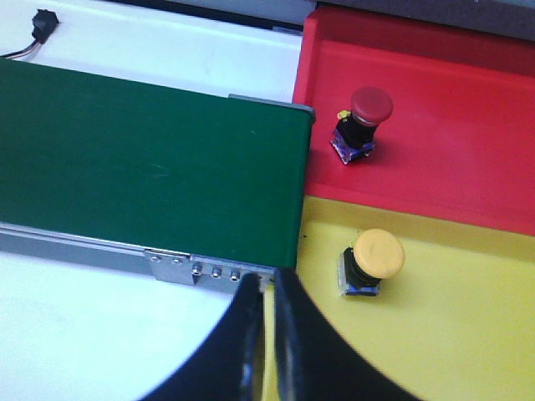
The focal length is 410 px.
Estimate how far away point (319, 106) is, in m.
0.461
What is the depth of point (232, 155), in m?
0.341
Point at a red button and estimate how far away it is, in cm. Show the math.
Pixel: (372, 104)
Edges: (353, 95), (390, 114)
Apparent size = sqrt((390 - 353)**2 + (114 - 95)**2) = 42 px
True size ~ 3.7 cm
Distance from the camera = focal length * true size / apparent size = 410 * 3.7 / 42 = 36.1 cm
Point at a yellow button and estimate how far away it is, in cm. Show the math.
Pixel: (378, 251)
Edges: (354, 253), (404, 253)
Apparent size = 404 - 354 = 50 px
True size ~ 3.7 cm
Distance from the camera = focal length * true size / apparent size = 410 * 3.7 / 50 = 30.3 cm
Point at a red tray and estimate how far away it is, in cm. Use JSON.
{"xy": [452, 158], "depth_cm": 43.9}
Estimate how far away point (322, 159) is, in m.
0.427
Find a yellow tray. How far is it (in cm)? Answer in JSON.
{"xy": [446, 329], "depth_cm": 35.3}
